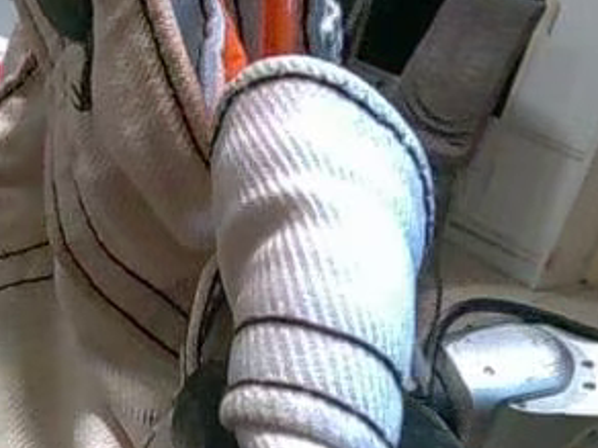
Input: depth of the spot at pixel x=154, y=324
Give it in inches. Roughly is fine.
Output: Roughly 5 inches from the viewpoint.
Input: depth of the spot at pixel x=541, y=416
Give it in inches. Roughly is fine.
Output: Roughly 13 inches from the viewpoint.
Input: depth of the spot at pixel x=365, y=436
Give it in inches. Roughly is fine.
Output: Roughly 2 inches from the viewpoint.
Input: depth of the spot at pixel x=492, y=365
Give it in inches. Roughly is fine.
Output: Roughly 13 inches from the viewpoint.
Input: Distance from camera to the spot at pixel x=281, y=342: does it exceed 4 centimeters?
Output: Yes.
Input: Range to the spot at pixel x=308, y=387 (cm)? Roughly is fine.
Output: Depth: 6 centimeters.
